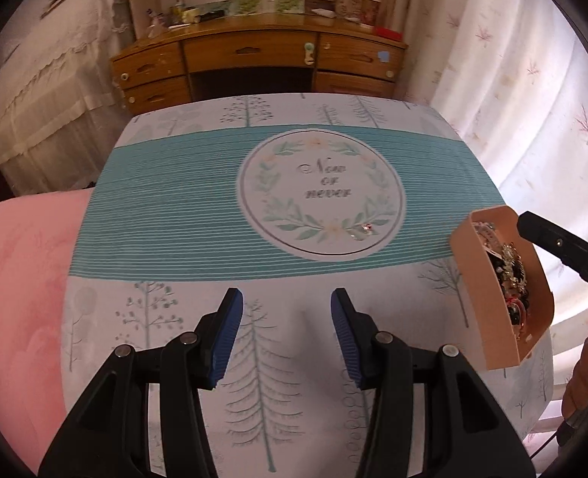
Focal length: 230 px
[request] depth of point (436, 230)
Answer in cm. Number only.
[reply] 24.5
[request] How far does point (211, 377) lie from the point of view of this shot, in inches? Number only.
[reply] 2.6
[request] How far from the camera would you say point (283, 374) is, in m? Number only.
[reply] 0.169
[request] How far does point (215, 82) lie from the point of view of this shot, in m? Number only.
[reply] 0.741
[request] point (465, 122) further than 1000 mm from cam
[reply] no
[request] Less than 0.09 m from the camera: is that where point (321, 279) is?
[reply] no
